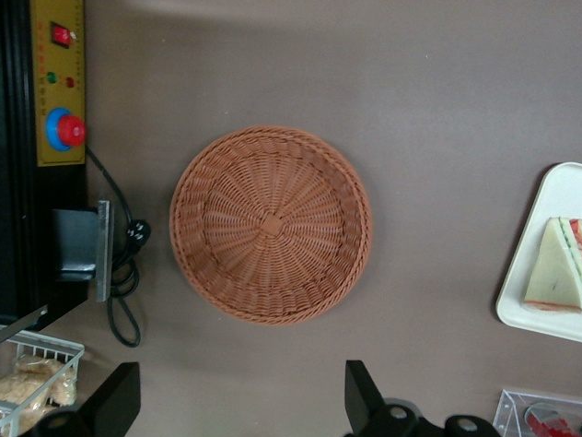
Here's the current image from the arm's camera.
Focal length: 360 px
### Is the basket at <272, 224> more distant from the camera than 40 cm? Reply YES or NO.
YES

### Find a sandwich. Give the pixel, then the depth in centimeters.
<556, 278>, 49.9 cm

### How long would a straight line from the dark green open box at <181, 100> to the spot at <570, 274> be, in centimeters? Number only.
no dark green open box in view

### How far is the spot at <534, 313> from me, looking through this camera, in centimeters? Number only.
56.0

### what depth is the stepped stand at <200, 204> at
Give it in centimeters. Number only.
not in the image

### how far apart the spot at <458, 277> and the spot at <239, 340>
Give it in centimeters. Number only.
37.4

